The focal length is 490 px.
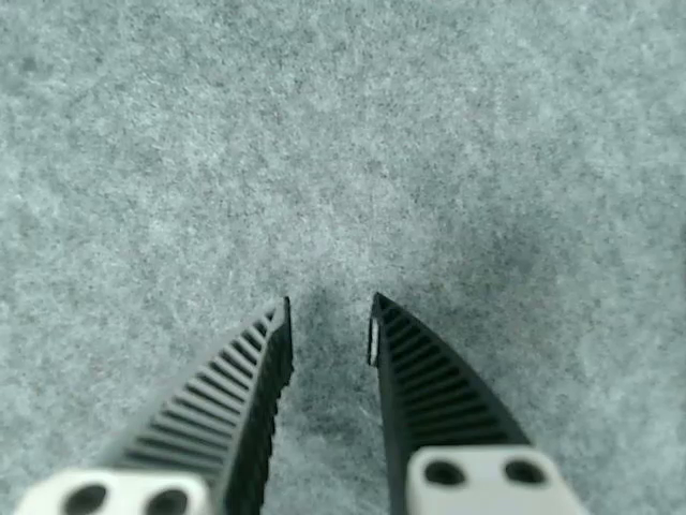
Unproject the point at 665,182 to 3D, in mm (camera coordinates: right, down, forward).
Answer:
(104, -22, 153)

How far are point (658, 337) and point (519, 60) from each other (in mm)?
98

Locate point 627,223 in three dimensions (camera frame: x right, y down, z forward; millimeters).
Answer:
(92, -9, 153)

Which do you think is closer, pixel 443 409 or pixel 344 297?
pixel 443 409

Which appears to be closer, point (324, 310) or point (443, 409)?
point (443, 409)

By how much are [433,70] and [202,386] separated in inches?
4.29

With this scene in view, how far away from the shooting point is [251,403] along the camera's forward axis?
0.299 feet

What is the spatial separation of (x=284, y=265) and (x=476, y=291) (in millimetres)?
59

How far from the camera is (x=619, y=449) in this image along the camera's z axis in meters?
0.157

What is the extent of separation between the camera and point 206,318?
0.452 feet

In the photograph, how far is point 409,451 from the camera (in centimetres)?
8.6

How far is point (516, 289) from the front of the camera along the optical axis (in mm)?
150

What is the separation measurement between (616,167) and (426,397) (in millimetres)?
104

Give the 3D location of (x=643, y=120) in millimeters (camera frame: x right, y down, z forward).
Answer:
(96, -41, 152)

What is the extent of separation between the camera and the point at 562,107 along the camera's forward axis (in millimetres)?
149

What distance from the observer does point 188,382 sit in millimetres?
96

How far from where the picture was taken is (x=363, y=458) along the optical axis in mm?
146

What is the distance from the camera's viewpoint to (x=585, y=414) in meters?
0.155

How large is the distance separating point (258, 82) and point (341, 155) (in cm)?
3.1

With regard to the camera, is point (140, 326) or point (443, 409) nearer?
point (443, 409)

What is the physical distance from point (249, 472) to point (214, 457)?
1.0 centimetres
